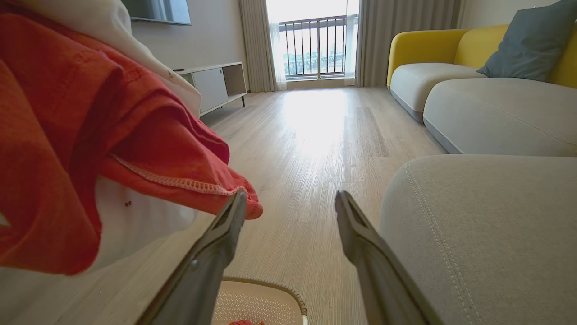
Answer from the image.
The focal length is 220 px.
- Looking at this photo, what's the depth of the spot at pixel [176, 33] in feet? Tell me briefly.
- About 6.8 feet from the camera.
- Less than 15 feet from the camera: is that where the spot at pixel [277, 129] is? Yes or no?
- yes
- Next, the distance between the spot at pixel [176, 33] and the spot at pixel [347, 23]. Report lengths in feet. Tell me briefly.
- Roughly 7.7 feet in a straight line.
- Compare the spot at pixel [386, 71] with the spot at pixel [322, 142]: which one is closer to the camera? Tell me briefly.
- The spot at pixel [322, 142] is in front.
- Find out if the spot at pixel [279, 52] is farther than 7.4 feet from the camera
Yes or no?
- yes
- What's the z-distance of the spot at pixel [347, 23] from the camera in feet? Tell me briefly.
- Looks like 10.5 feet.
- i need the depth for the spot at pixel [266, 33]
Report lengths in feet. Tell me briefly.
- It's 10.8 feet away.
